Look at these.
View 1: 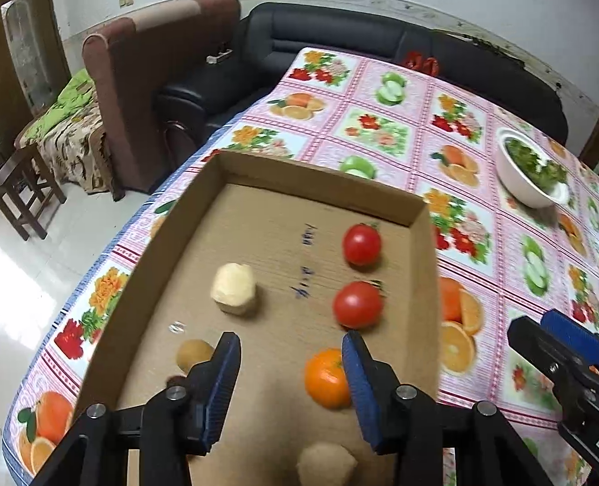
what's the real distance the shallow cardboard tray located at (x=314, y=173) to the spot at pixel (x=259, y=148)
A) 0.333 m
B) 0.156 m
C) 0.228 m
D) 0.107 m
D) 0.107 m
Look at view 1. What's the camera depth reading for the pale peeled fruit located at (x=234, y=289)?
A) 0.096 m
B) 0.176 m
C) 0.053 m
B) 0.176 m
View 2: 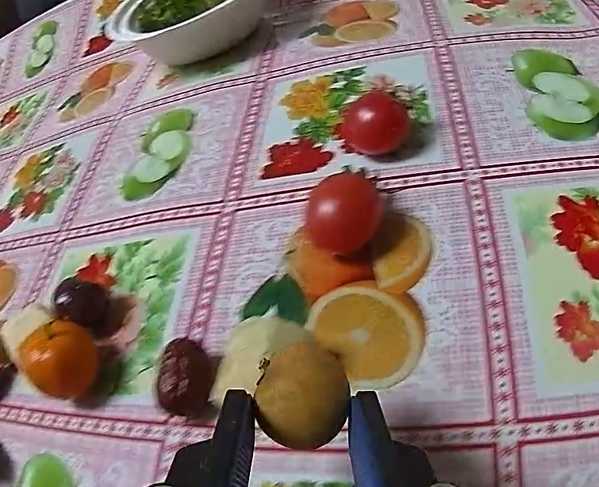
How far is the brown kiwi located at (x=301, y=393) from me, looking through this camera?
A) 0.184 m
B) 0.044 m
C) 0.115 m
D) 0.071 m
C) 0.115 m
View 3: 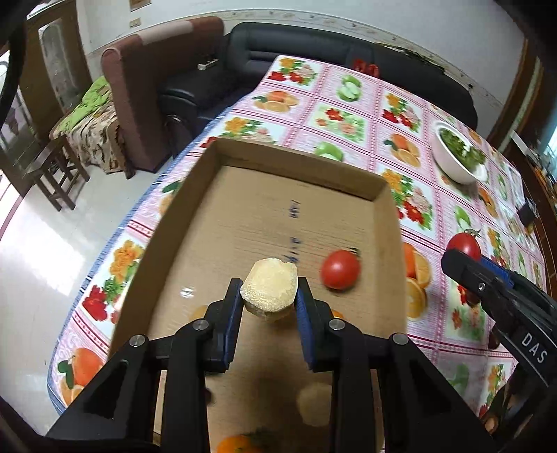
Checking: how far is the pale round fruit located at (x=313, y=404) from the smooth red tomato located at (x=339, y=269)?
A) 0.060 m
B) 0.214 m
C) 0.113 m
C) 0.113 m
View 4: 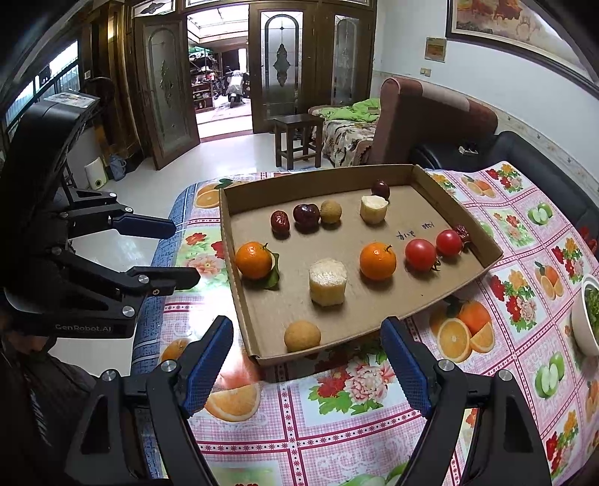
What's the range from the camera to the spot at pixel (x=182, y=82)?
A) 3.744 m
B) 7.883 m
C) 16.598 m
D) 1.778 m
D) 1.778 m
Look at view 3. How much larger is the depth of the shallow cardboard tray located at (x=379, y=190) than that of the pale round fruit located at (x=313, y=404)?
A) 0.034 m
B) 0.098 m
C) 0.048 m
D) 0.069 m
B) 0.098 m
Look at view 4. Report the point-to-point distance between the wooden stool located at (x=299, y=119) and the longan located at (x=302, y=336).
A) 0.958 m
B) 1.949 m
B) 1.949 m
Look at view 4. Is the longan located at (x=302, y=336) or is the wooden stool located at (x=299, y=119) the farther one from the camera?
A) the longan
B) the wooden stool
B) the wooden stool
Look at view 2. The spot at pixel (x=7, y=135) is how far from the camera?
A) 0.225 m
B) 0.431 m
B) 0.431 m
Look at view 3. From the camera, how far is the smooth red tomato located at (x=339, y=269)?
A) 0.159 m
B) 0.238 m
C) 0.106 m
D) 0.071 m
A) 0.159 m
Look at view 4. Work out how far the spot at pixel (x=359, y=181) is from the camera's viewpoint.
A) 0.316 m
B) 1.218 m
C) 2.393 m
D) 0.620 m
A) 0.316 m
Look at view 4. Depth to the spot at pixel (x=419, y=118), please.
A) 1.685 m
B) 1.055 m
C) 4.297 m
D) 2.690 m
B) 1.055 m
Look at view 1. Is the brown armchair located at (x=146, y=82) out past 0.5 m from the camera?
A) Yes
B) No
A) Yes
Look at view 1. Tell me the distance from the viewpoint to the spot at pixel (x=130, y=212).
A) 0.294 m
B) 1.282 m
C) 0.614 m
B) 1.282 m
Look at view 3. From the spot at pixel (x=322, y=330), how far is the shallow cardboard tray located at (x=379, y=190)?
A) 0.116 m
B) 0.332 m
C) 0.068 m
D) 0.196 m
D) 0.196 m
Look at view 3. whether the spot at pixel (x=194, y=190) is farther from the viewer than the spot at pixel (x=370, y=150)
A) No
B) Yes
A) No
